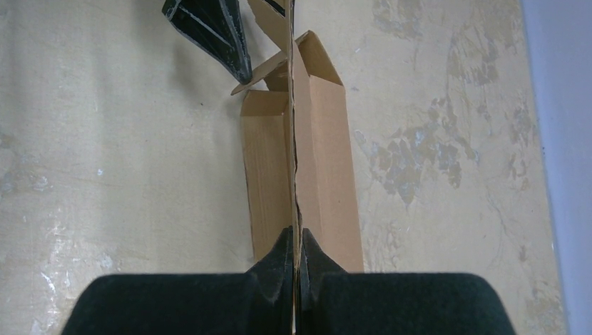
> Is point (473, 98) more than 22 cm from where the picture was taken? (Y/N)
Y
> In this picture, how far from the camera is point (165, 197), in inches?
About 11.8 in
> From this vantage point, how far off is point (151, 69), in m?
About 0.312 m
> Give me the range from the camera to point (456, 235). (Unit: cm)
About 40.6 cm
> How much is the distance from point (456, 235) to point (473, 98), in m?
About 0.203 m
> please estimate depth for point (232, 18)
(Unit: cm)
About 24.3 cm
